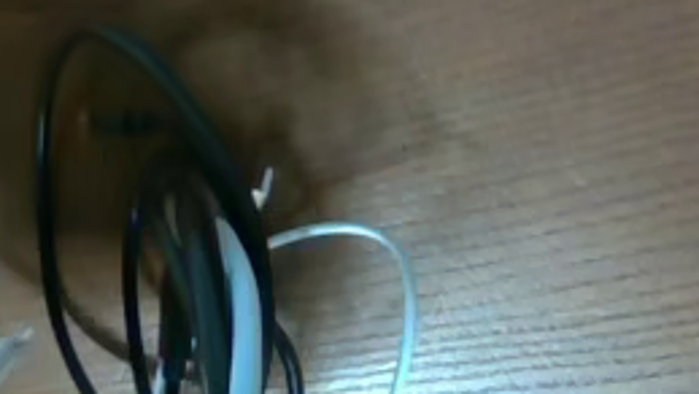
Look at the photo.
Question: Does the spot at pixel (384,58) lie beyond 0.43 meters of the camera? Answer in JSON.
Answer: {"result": false}

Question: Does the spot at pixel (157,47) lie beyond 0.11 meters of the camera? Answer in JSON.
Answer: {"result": true}

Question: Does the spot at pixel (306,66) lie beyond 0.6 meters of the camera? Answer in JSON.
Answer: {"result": false}

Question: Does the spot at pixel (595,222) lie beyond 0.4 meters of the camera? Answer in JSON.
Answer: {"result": false}

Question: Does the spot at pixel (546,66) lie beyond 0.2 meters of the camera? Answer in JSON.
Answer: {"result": true}

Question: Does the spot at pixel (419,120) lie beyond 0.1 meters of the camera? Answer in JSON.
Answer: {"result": true}

